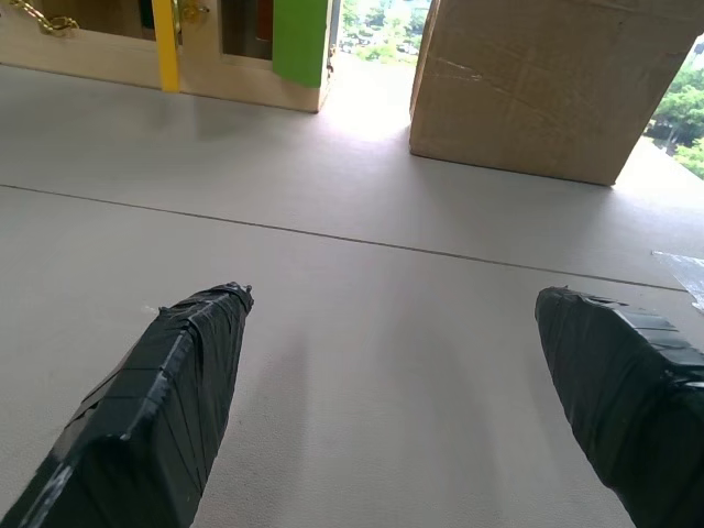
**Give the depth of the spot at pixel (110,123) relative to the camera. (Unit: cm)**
28.2

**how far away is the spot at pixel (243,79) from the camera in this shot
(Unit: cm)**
32.7

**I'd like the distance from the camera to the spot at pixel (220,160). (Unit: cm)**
26.1

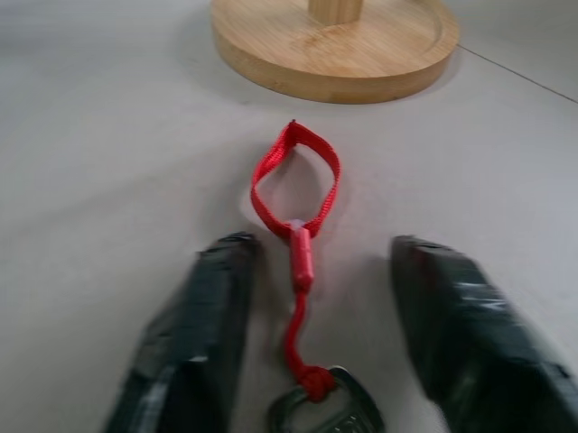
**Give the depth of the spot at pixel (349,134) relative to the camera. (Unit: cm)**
14.3

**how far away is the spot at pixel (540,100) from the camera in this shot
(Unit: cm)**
16.5

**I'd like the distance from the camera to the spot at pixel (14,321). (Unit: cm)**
9.1

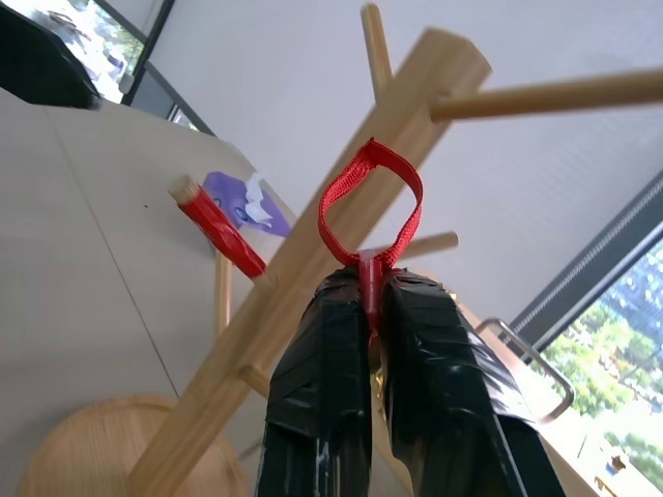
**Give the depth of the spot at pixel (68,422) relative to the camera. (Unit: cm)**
24.1

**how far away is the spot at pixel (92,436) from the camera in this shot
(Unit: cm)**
24.4

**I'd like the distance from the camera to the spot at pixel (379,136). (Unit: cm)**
15.1

